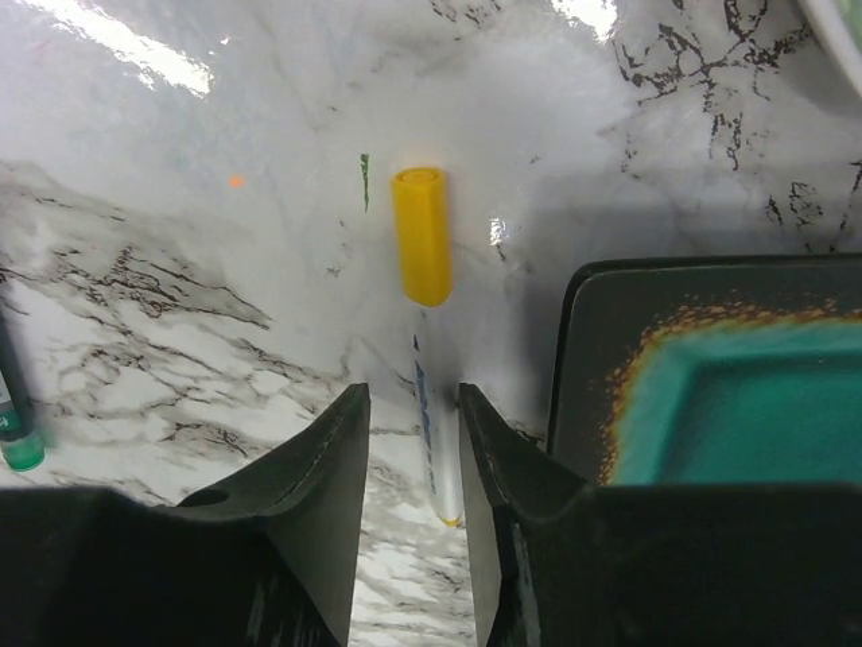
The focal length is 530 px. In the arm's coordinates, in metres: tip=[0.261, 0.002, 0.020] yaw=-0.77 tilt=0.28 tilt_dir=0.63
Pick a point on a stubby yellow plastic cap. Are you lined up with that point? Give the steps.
Stubby yellow plastic cap: at (418, 188)
Going straight down, the gripper lands at: (412, 378)
Offset right in the image ≈ 0.003 m
Offset up in the image ≈ 0.060 m
Image right, in the arm's axes = (cos(yaw), sin(yaw)) = (cos(-0.77), sin(-0.77)) = (0.718, -0.696)
Image up, in the arm's axes = (-sin(yaw), cos(yaw)) = (0.696, 0.718)
Move = offset right × image right + offset up × image up = 0.003 × (0.718, -0.696) + 0.060 × (0.696, 0.718) = (0.044, 0.041) m
Target = tip + move = (0.261, 0.002) + (0.044, 0.041) = (0.305, 0.043) m
Length of the move = √(0.044² + 0.041²) = 0.060 m
Lined up (within 0.02 m)? 0.060 ≥ 0.02, so no
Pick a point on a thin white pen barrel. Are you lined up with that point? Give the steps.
Thin white pen barrel: at (433, 347)
Going straight down, the gripper lands at: (412, 378)
Offset right in the image ≈ 0.006 m
Offset up in the image ≈ 0.011 m
Image right, in the arm's axes = (cos(yaw), sin(yaw)) = (cos(-0.77), sin(-0.77)) = (0.718, -0.696)
Image up, in the arm's axes = (-sin(yaw), cos(yaw)) = (0.696, 0.718)
Move = offset right × image right + offset up × image up = 0.006 × (0.718, -0.696) + 0.011 × (0.696, 0.718) = (0.012, 0.004) m
Target = tip + move = (0.261, 0.002) + (0.012, 0.004) = (0.273, 0.006) m
Length of the move = √(0.012² + 0.004²) = 0.013 m
Lined up (within 0.02 m)? 0.013 < 0.02, so yes
